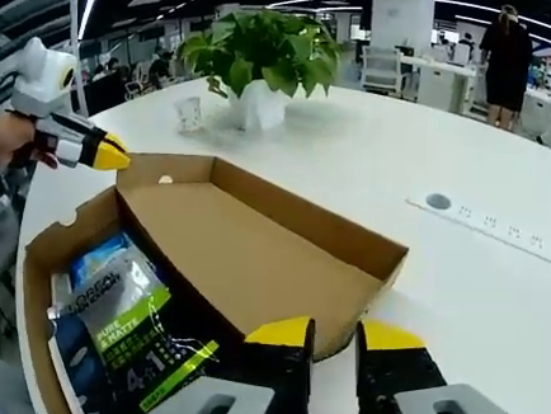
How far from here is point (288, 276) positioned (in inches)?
8.62

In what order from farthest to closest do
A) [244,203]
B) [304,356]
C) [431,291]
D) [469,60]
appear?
[469,60]
[244,203]
[431,291]
[304,356]

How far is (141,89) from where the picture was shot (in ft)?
14.392

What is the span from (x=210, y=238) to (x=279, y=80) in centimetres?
39.4

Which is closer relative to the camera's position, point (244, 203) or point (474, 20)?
point (244, 203)

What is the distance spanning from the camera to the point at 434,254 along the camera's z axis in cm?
27.1

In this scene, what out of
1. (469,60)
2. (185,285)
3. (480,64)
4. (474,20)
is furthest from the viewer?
(474,20)

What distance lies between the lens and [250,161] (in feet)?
1.649

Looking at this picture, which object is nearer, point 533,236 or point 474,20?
point 533,236

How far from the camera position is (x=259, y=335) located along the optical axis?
0.299ft

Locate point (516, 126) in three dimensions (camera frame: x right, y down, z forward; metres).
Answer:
(2.335, -0.799, 1.768)

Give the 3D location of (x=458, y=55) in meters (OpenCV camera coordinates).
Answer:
(3.276, -2.873, 3.535)

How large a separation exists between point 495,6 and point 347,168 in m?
6.569

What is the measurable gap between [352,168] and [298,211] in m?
0.208

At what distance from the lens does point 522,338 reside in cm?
15.5

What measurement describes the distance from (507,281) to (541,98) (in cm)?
285.1

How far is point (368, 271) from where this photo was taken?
24.4 cm

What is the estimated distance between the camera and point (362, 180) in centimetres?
41.5

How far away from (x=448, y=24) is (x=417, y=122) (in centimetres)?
647.8

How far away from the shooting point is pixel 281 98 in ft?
2.024

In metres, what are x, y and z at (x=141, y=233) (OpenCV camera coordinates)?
(-0.129, 0.025, 0.233)

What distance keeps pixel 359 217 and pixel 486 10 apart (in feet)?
22.673

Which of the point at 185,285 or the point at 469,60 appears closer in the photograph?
the point at 185,285
